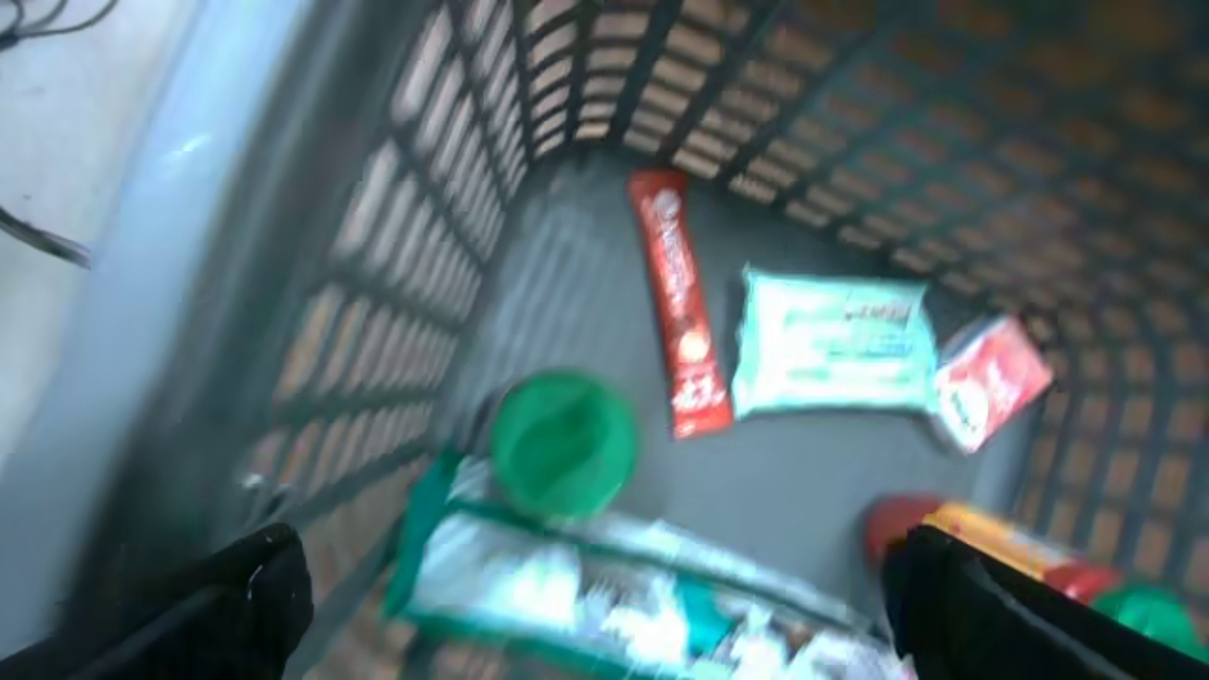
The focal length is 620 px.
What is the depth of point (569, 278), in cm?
35.6
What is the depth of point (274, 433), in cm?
14.5
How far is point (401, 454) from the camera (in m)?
0.280
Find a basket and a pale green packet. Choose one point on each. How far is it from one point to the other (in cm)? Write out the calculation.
Basket: at (371, 255), depth: about 16.6 cm
Pale green packet: at (837, 340), depth: about 35.7 cm
Offset across the image: about 20.0 cm
Depth offset = 35.7 - 16.6 = 19.1 cm
Straight-line distance = sqrt(offset across the image^2 + depth offset^2) = sqrt(20.0^2 + 19.1^2) = 27.7 cm
